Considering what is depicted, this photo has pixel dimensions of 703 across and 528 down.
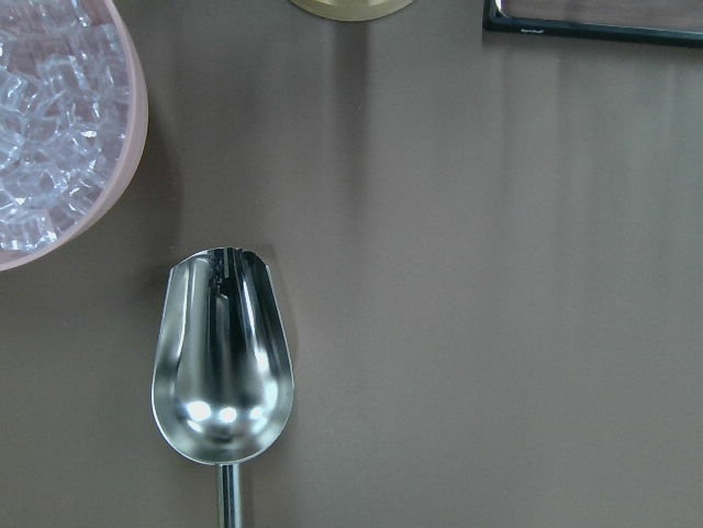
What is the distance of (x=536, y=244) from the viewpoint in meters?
0.38

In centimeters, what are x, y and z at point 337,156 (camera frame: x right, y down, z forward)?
(-1.1, -7.7, 37.1)

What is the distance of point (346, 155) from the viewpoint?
37.2cm

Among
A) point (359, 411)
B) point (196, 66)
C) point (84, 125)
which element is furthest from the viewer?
point (359, 411)

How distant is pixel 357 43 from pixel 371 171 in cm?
9.1

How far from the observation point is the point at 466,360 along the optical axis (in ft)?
1.27

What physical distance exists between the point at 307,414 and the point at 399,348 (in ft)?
0.29

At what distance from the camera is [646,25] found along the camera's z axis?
1.176 feet

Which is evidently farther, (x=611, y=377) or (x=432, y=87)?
(x=611, y=377)

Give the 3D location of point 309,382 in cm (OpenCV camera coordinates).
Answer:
(-3.3, 9.1, 38.7)

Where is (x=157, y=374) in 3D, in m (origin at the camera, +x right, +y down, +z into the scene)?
(-0.134, 0.077, 0.349)

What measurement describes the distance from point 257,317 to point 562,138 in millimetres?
258

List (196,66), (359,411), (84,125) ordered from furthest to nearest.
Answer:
(359,411) → (196,66) → (84,125)

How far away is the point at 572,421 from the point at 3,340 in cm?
43.8

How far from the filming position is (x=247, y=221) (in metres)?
0.37

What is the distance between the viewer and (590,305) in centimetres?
38.5

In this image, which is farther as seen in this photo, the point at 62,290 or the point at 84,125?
the point at 62,290

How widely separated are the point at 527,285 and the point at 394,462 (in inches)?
6.72

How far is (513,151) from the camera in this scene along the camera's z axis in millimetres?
374

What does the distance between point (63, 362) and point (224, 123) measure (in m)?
0.22

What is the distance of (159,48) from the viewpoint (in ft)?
1.18

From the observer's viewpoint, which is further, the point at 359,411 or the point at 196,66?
the point at 359,411

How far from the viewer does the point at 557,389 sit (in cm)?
39.2
